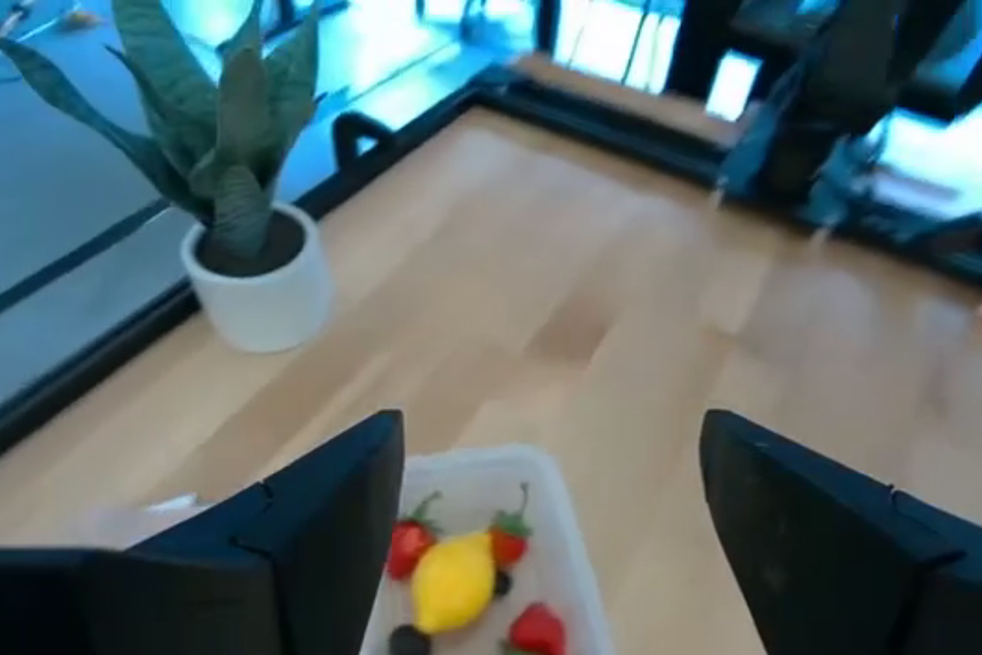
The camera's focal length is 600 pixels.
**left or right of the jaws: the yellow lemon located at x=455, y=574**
left

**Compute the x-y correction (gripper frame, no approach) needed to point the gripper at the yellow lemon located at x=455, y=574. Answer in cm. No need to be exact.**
left by 3cm, down by 18cm

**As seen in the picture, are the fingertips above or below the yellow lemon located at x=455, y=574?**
above

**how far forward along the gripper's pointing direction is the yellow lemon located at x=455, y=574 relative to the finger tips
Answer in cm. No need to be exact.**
16cm

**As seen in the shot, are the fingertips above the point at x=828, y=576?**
yes

